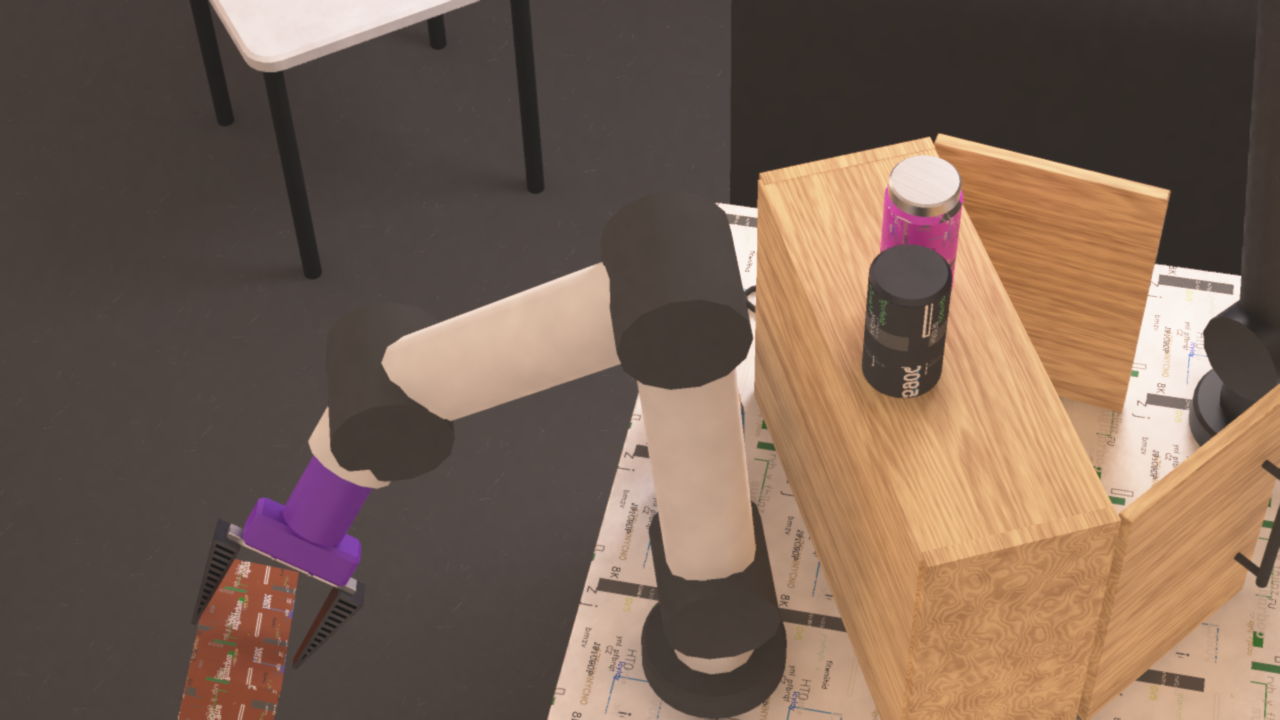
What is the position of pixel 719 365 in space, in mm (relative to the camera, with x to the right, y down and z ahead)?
(58, 4, 1701)

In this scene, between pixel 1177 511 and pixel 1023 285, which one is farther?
pixel 1023 285

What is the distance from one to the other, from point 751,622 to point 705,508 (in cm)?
15.4

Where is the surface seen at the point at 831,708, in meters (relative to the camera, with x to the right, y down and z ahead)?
(0.170, 0.310, 2.069)

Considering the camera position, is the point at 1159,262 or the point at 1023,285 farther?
the point at 1159,262

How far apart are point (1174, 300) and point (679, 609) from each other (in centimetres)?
71.6

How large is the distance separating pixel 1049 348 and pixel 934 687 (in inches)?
17.24

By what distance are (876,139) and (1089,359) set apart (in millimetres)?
580

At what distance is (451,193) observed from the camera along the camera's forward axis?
12.065 ft

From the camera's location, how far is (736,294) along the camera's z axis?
167.2 cm

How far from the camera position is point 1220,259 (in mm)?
2754

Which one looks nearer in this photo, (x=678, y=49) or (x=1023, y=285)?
(x=1023, y=285)

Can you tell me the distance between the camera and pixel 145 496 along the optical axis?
3310 mm

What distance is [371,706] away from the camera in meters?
3.078

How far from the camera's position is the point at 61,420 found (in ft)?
11.163

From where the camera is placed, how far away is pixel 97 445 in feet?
11.060

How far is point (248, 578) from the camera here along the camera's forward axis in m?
2.043
